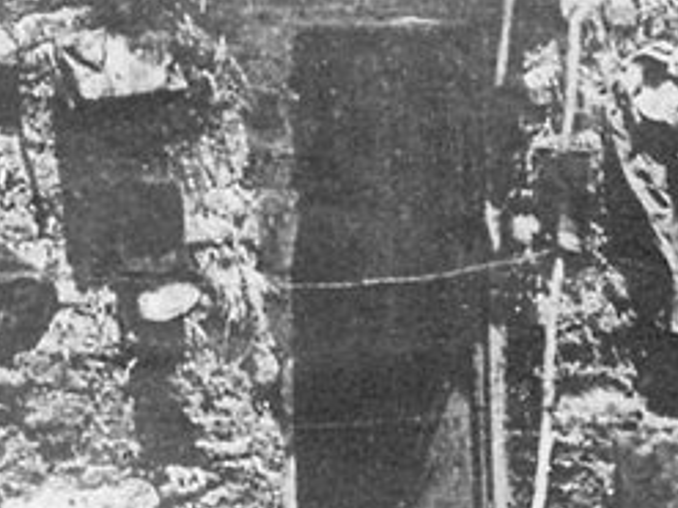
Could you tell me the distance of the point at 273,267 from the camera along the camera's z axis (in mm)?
7702

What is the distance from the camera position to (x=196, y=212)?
7.54m

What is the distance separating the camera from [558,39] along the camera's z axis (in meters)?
8.01

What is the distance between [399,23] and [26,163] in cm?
197

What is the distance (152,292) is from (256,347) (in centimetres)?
58

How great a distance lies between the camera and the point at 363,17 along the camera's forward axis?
778 cm

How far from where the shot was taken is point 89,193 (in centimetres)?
750

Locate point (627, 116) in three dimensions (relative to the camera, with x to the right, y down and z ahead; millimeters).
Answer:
(1462, -700, 8234)

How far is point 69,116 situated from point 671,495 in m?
3.44

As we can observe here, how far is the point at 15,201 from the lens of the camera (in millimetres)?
7457

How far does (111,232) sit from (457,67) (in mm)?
1934

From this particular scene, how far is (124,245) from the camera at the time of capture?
7.53 m

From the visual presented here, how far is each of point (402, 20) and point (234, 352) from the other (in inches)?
72.5

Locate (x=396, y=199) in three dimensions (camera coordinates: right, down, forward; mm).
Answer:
(284, -275, 7936)

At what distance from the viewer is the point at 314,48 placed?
779 cm

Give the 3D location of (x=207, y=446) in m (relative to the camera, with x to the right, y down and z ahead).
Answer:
(-0.64, 0.93, 7.53)

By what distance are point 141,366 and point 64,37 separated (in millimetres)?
1647

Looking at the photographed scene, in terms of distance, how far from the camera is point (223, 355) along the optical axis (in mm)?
7580
